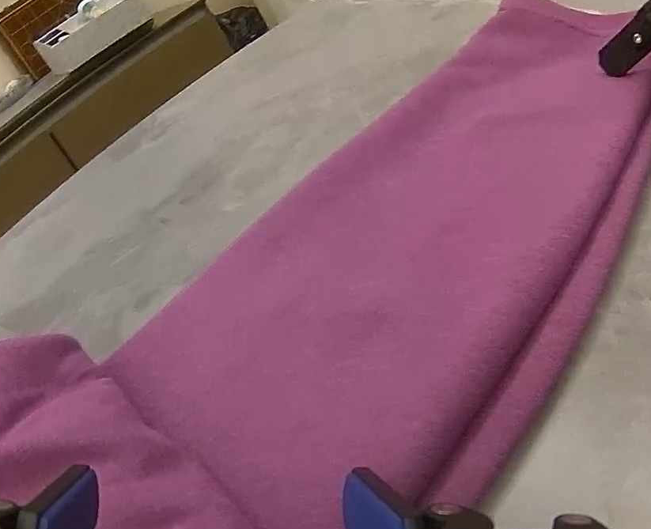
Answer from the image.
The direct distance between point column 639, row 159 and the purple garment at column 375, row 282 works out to 5.1in.
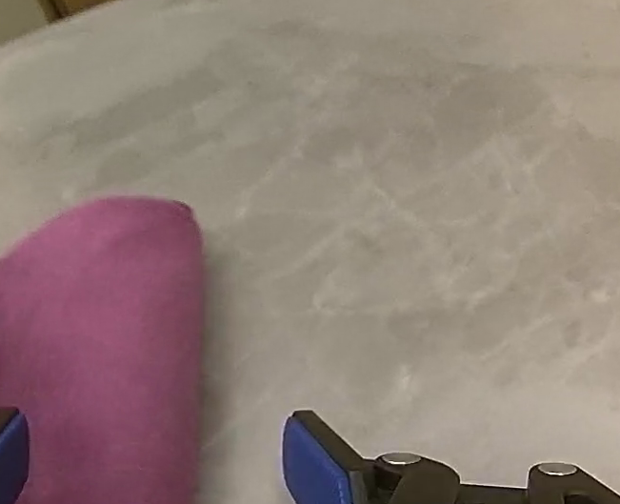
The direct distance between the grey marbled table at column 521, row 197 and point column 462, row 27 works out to 5.3in.
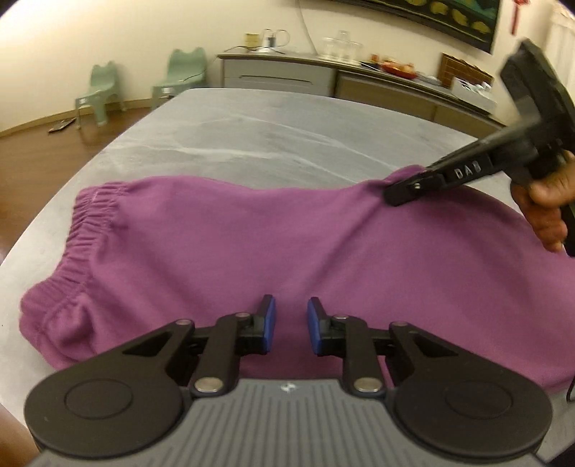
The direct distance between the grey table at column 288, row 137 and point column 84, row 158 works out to 62.9in.
